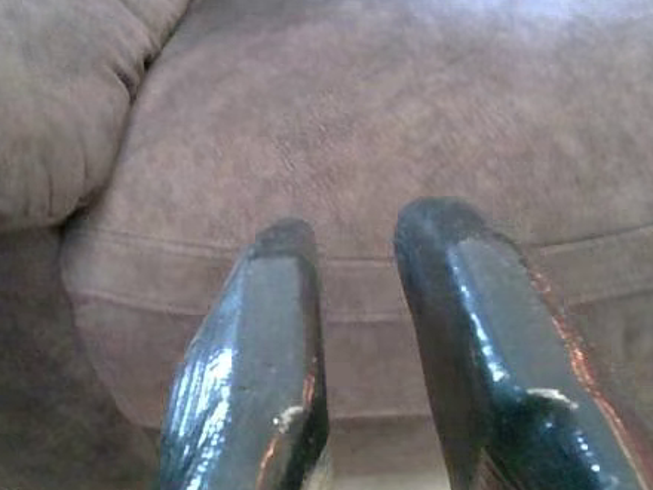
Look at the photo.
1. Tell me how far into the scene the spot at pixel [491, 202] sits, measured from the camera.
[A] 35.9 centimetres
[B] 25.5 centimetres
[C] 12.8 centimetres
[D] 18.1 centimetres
A
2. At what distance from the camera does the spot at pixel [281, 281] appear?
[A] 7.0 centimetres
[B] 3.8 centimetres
A
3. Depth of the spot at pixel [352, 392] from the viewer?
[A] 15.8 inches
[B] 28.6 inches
A
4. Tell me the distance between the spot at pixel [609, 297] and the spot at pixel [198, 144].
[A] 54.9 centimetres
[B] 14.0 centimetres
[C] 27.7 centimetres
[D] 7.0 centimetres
C
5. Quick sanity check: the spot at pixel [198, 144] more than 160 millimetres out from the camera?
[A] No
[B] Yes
B
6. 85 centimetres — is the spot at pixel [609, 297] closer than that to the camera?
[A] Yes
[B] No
A
